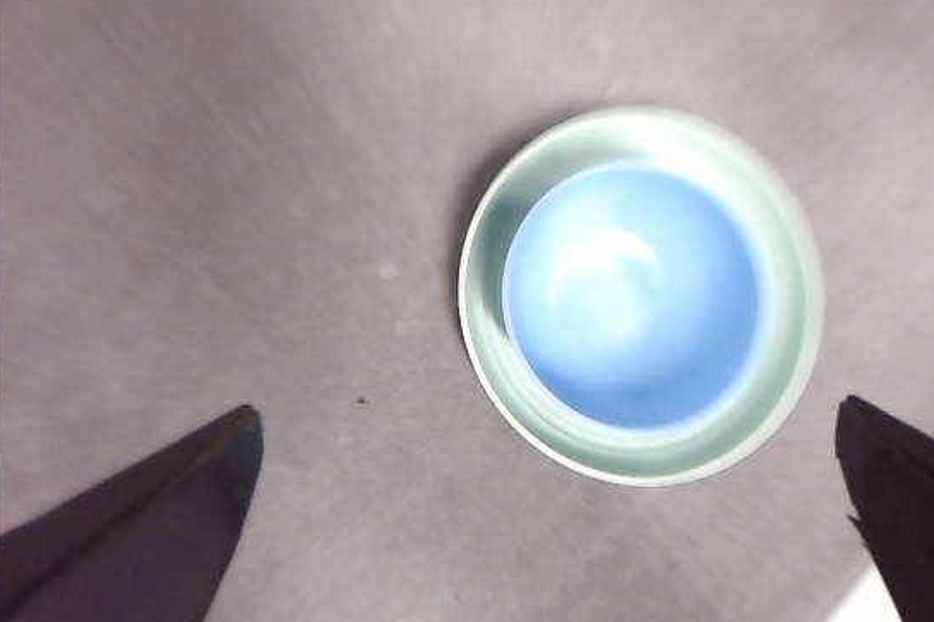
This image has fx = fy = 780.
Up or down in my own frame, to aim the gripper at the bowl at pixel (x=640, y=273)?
down

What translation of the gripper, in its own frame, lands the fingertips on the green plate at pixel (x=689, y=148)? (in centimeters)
right: 7.9 centimetres, then down: 4.0 centimetres, then forward: 33.8 centimetres

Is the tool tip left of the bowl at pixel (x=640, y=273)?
yes

